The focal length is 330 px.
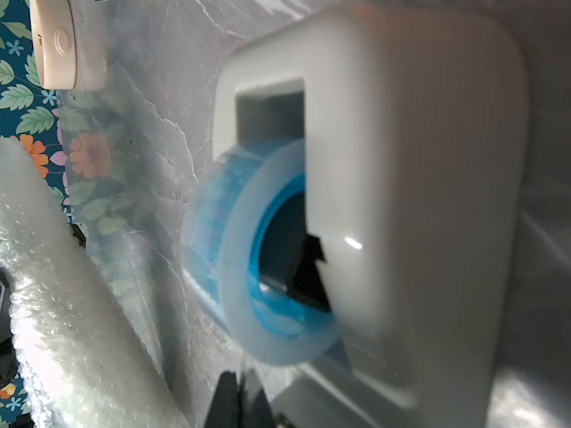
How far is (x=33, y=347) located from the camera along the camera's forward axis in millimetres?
193

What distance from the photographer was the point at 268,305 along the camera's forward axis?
0.07 meters

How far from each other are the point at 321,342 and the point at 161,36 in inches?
8.34

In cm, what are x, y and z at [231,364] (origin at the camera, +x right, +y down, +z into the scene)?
(-3.4, 8.5, 20.1)

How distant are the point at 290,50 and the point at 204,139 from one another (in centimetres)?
13.3

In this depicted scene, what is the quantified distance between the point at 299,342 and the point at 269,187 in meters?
0.03

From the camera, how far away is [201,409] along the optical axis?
0.24 meters

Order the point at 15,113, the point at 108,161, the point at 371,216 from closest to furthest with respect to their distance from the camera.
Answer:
the point at 371,216 < the point at 108,161 < the point at 15,113

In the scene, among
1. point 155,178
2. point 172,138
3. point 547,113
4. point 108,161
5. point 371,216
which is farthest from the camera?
point 108,161

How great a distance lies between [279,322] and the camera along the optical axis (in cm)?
7.2

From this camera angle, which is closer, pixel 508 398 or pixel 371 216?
pixel 371 216

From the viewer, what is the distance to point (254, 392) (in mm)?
90

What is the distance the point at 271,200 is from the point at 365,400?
0.06 m

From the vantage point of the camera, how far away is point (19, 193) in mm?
211

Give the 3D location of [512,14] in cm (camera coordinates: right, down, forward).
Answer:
(4.9, -4.2, 8.3)

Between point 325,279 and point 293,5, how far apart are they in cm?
10.3

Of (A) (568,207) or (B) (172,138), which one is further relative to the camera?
(B) (172,138)

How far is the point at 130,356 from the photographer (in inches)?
9.36

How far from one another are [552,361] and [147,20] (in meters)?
0.26

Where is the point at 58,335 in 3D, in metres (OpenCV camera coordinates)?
(-0.152, 0.076, 0.200)

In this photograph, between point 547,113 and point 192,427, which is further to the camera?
point 192,427

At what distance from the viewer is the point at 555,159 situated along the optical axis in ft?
0.27

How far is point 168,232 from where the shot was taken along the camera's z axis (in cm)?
24.7
